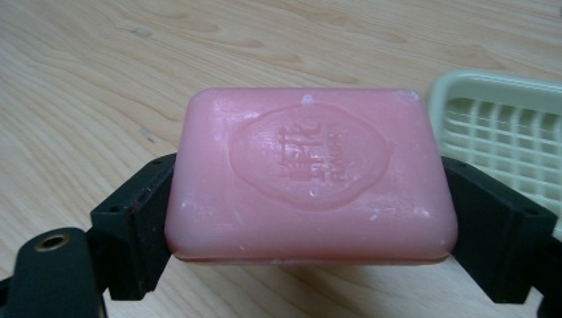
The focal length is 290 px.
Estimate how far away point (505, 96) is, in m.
0.15
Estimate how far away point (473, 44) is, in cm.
21.0
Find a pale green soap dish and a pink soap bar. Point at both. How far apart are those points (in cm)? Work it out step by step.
Pale green soap dish: pixel (495, 110), depth ≈ 15.3 cm
Pink soap bar: pixel (309, 184), depth ≈ 7.2 cm
Offset in the image plane ≈ 11.2 cm
Depth offset = 15.3 - 7.2 = 8.1 cm
Distance = √(offset in the image plane² + depth offset²) = √(11.2² + 8.1²) = 13.8 cm
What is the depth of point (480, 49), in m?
0.21
